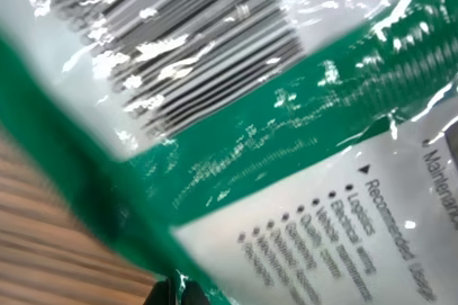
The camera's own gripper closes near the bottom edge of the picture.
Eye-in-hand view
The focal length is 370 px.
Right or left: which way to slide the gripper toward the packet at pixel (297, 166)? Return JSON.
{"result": "right"}
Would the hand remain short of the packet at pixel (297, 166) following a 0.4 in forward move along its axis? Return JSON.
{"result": true}
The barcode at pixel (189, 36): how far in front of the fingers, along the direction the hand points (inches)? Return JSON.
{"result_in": 1.1}
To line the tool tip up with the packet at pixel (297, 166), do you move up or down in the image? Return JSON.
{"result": "up"}
